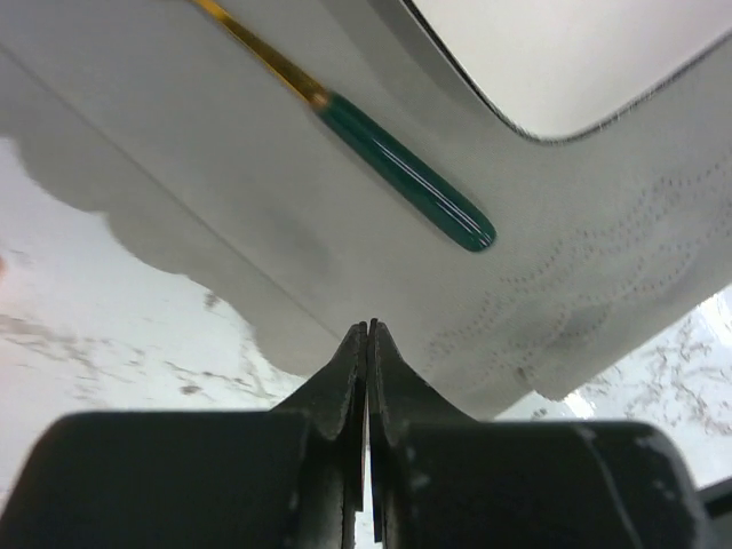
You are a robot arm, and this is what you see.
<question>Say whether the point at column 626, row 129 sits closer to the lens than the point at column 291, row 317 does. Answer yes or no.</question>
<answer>Yes.</answer>
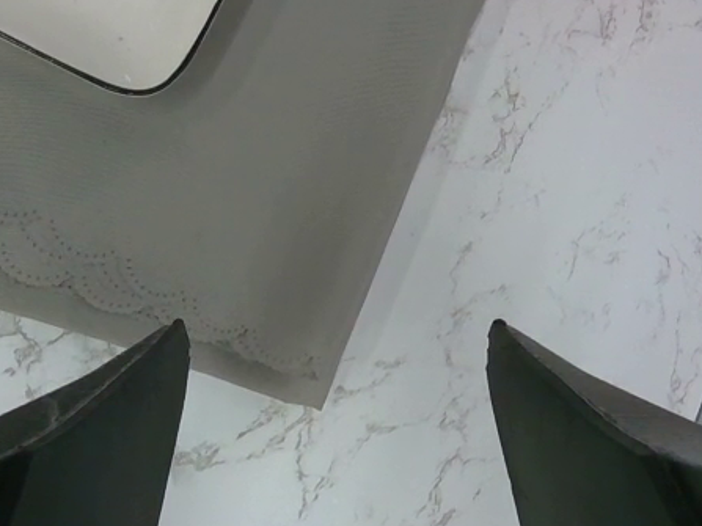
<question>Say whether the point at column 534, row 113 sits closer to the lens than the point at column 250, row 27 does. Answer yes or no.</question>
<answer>No.</answer>
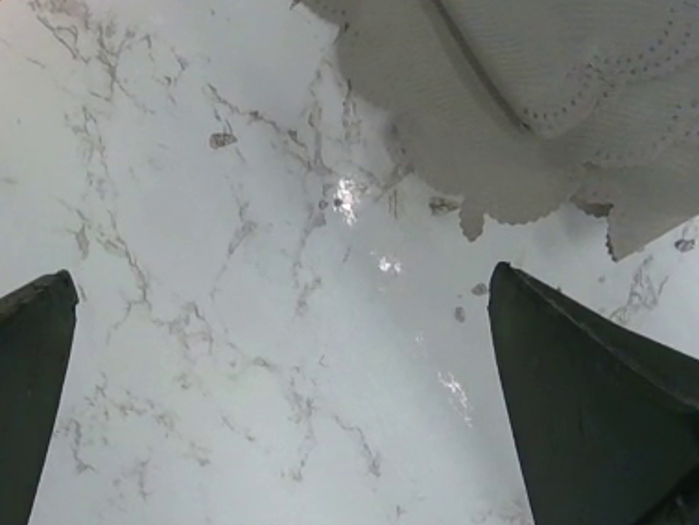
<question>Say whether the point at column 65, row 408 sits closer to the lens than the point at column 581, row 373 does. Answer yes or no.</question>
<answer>No.</answer>
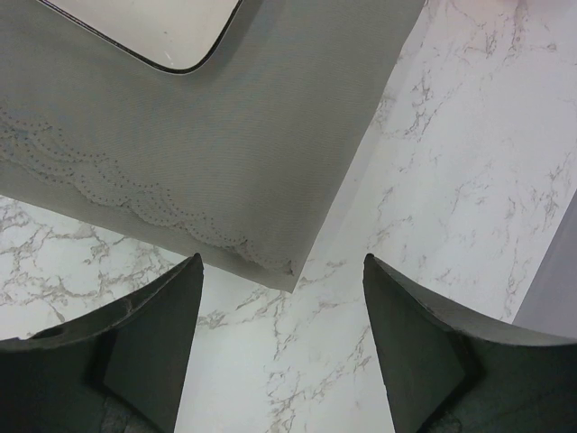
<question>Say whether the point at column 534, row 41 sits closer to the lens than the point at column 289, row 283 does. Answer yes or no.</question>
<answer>No.</answer>
